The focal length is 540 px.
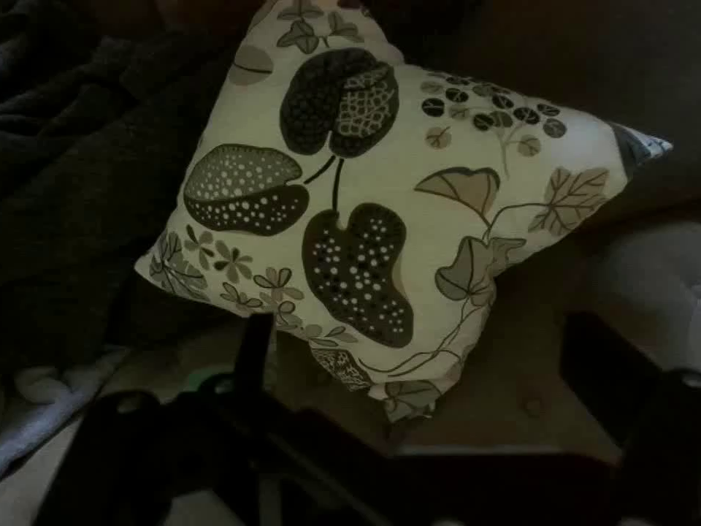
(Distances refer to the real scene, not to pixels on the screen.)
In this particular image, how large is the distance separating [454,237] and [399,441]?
253mm

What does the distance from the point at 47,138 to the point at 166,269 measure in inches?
8.06

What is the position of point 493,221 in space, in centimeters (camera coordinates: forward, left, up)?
(49.3, -12.8, 3.7)

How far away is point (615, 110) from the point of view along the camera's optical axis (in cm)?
67.7

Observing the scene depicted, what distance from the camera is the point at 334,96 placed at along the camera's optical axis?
496 millimetres

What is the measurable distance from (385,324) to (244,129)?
238 millimetres

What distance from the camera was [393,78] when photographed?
0.495 m

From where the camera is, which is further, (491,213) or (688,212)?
(688,212)

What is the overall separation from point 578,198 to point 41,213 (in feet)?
2.014

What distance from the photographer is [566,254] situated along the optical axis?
746 millimetres

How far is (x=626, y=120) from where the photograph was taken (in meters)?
0.683

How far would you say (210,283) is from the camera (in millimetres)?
588

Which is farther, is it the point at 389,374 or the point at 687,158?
the point at 687,158

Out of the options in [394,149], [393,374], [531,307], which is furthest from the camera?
[531,307]

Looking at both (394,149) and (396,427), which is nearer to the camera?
(394,149)

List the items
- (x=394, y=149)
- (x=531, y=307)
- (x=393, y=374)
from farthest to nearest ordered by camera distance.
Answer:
1. (x=531, y=307)
2. (x=393, y=374)
3. (x=394, y=149)

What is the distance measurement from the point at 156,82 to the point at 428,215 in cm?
34.1

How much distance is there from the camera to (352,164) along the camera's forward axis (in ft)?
1.610

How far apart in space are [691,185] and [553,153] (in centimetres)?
37.5

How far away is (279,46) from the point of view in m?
0.513

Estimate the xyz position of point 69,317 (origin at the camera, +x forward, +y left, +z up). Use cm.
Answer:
(74.2, 40.1, -7.8)

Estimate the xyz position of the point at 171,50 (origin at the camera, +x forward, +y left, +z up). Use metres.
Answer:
(0.592, 0.201, 0.239)

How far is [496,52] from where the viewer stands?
2.125 ft
